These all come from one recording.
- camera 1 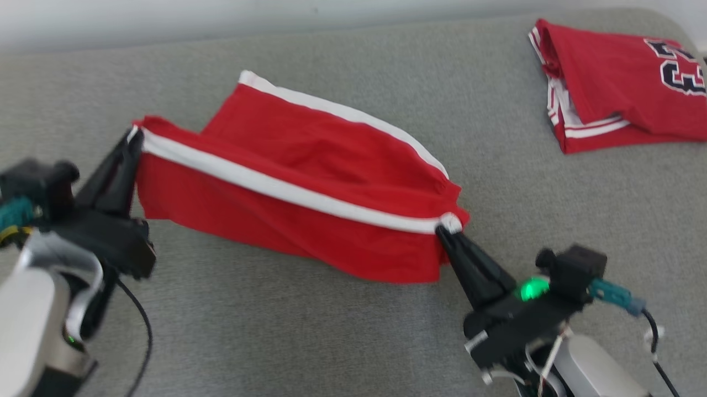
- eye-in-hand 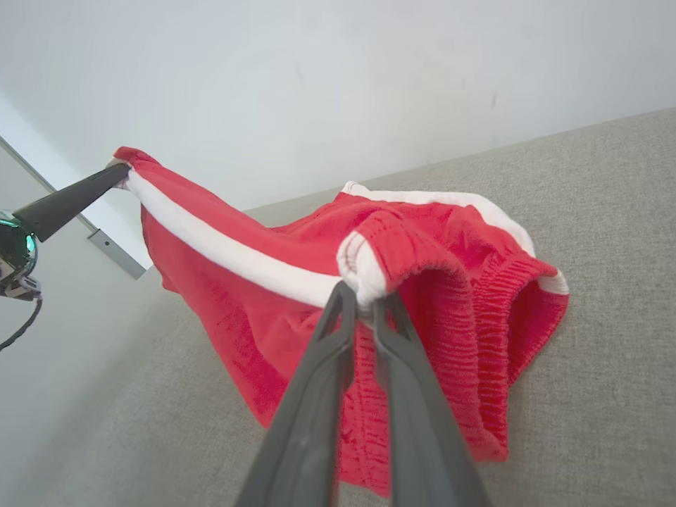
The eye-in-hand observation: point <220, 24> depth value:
23.1 in.
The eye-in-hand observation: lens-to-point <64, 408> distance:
13.3 in.
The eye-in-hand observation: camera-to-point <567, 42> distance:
15.7 in.
